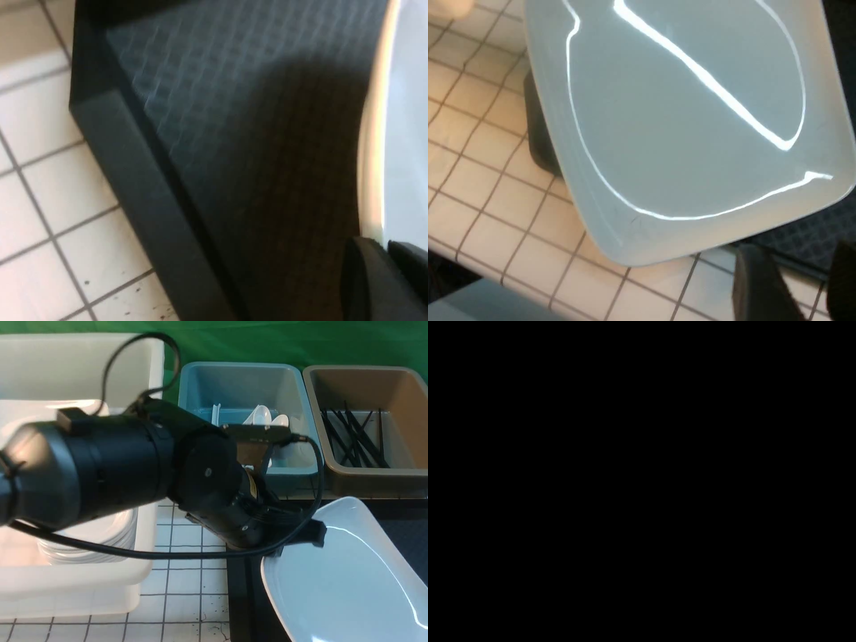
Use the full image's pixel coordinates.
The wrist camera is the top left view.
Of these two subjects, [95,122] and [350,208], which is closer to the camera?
[95,122]

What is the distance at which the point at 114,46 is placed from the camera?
0.222 metres

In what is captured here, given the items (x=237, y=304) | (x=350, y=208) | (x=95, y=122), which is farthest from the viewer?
(x=350, y=208)

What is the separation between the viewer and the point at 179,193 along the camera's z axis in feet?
0.685

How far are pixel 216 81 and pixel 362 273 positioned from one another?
6.57 inches

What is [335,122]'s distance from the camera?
0.839 ft

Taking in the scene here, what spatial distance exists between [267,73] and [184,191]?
0.089 meters

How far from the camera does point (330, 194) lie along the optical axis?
0.249 m

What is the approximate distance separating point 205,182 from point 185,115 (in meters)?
0.039

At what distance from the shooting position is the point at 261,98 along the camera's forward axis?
24.4 centimetres

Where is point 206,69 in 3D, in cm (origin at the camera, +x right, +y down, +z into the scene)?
(-0.4, -5.3, 23.6)

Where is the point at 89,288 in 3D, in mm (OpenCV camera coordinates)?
(-63, 65, 206)

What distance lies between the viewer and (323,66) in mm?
258

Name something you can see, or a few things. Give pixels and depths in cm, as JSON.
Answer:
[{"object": "tray", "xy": [227, 133], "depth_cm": 23.5}]

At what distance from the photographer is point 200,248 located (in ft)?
0.649

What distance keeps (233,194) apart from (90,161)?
80mm

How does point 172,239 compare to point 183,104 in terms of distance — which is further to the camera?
point 183,104

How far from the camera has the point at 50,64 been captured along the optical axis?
0.212 metres
